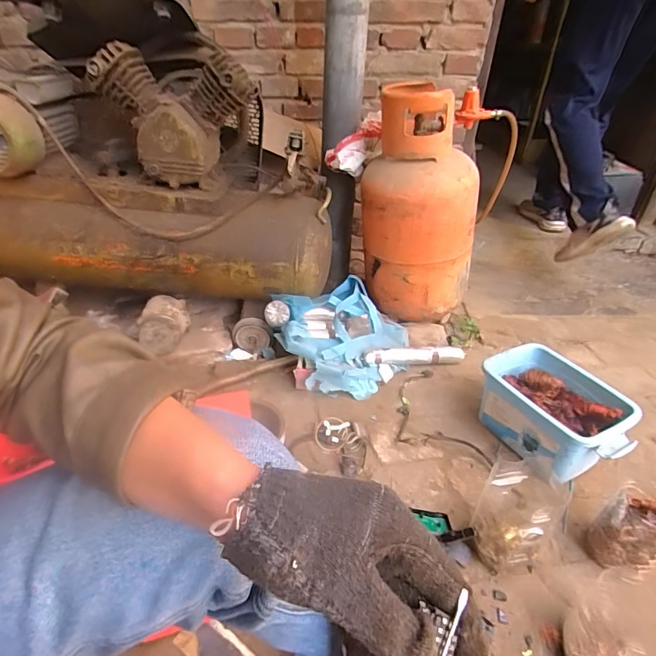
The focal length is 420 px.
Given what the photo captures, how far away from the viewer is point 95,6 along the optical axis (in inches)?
34.28

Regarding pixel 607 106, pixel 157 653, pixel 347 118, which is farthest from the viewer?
pixel 607 106

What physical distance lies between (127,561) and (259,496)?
137mm

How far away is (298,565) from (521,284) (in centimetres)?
146.3

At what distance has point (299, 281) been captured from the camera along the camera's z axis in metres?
1.081

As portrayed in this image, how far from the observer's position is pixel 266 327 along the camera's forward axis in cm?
116.0

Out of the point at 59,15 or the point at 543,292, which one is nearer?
the point at 59,15

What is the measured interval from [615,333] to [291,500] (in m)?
1.333

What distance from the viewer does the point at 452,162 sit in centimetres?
100.3

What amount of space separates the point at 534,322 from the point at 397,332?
0.470 metres

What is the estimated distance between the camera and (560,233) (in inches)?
61.01

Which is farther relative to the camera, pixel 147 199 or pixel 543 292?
pixel 543 292

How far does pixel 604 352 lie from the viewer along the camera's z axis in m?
1.174

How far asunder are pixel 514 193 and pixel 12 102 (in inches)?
72.35

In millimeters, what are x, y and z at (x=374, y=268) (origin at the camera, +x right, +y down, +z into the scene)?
(134, -171, 1220)

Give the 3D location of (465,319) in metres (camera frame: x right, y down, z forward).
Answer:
(0.419, -0.025, 1.288)

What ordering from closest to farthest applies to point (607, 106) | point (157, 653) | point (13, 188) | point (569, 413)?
point (157, 653)
point (569, 413)
point (13, 188)
point (607, 106)

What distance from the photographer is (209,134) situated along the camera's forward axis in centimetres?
100.5

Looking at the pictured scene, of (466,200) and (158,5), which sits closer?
(158,5)

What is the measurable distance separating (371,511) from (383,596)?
37 millimetres

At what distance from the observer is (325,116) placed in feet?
4.035

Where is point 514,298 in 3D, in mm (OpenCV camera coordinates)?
(622, -99, 1409)

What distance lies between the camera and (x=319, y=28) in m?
1.199
